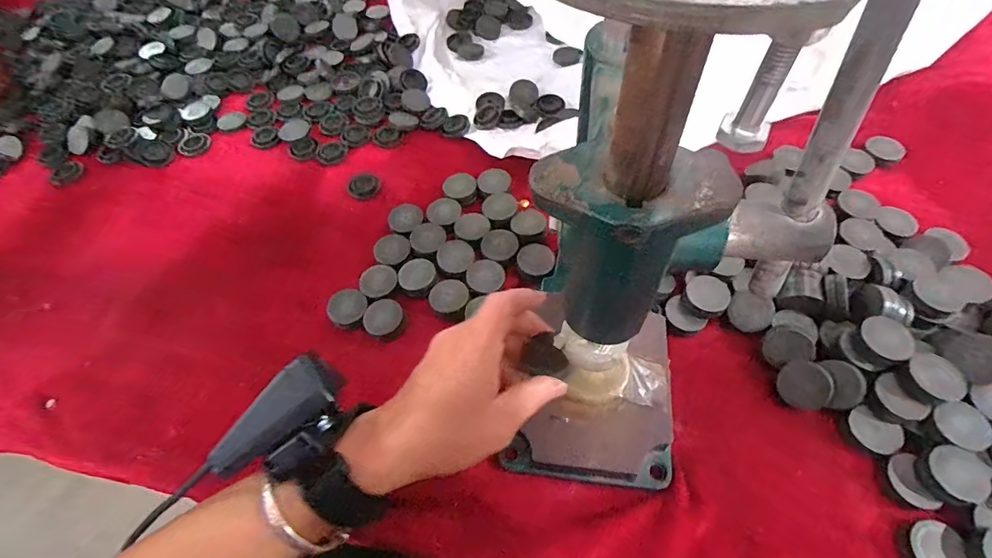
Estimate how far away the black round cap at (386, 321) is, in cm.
38.1
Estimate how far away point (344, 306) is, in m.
0.38
